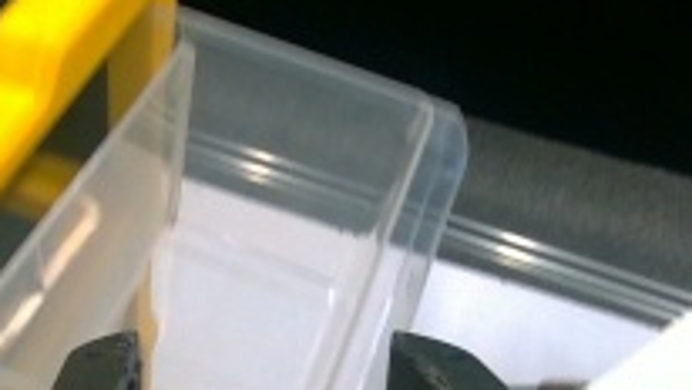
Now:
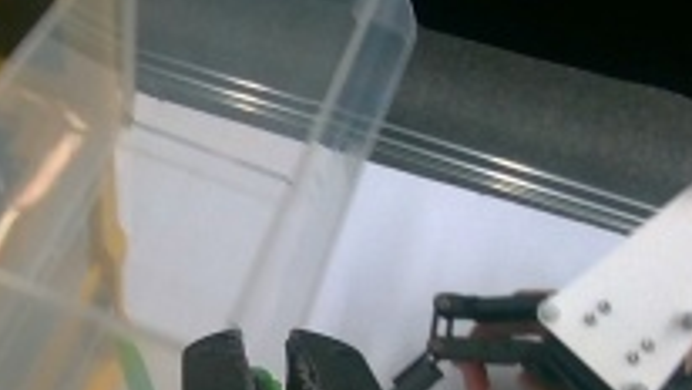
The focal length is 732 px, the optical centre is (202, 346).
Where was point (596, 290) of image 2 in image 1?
[626, 387]
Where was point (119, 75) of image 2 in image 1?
[167, 175]
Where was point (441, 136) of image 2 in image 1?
[454, 212]
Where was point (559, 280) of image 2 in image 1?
[585, 371]
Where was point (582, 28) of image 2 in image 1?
[592, 113]
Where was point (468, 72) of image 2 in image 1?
[480, 151]
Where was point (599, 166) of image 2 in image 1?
[611, 246]
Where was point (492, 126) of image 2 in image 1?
[504, 204]
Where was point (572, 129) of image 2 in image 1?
[584, 209]
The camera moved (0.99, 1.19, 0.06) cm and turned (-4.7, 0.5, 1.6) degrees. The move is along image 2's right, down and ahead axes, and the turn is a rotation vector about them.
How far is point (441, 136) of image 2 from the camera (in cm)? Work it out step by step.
In image 1: (454, 212)
Lens distortion: small
Without the rotation = (454, 212) rotated by (4.7, -0.5, -1.6) degrees = (447, 142)
Disparity in x = 447 - 441 = 6 px, too small to triangulate
Estimated depth: about 123.4 cm
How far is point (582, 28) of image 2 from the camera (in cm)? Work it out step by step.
In image 1: (592, 113)
Lens distortion: small
Without the rotation = (592, 113) rotated by (4.7, -0.5, -1.6) degrees = (588, 35)
Disparity in y = 35 - 28 = 7 px, too small to triangulate
Estimated depth: about 119.5 cm
